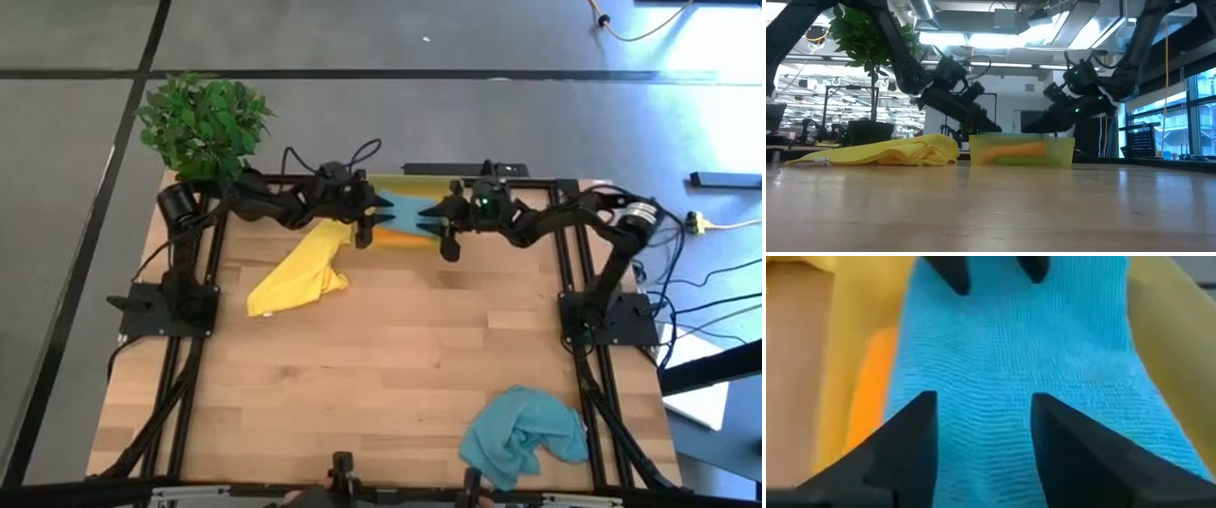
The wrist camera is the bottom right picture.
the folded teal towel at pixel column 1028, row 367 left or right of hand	right
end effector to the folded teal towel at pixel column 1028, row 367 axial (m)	0.04
